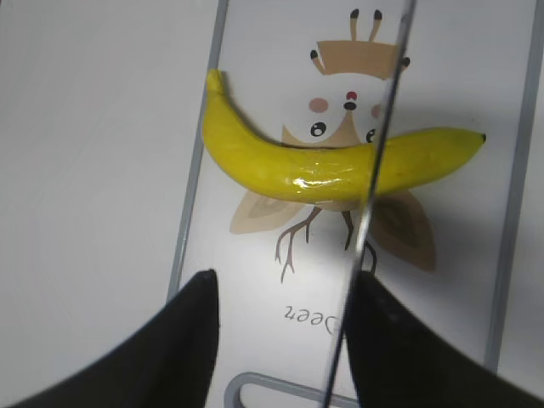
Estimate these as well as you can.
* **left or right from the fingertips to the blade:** right
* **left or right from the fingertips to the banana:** right
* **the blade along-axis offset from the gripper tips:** 0.204 m
